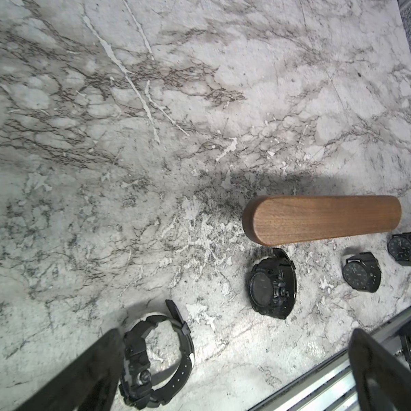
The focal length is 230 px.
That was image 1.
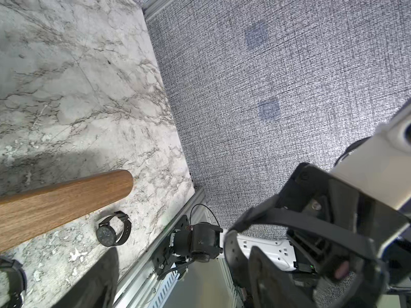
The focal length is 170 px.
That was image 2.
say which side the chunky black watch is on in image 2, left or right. left
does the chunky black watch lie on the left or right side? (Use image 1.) right
